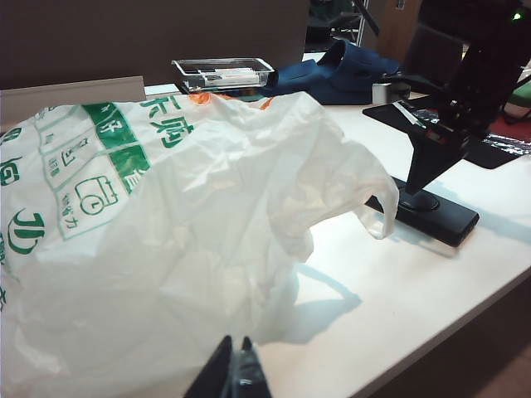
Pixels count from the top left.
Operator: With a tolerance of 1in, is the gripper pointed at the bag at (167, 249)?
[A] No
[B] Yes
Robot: A
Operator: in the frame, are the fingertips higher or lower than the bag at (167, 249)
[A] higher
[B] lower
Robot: B
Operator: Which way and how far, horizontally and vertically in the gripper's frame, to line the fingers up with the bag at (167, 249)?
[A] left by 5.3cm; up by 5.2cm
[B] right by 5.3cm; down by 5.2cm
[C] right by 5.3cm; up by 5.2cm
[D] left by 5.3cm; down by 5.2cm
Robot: D
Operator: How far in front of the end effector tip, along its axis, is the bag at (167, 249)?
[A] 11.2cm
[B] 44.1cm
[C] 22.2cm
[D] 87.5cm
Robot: A
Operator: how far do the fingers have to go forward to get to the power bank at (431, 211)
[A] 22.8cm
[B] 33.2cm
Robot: B
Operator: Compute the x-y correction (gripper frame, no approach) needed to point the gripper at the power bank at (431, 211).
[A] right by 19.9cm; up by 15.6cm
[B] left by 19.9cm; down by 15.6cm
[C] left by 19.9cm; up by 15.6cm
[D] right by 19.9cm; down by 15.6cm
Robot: D
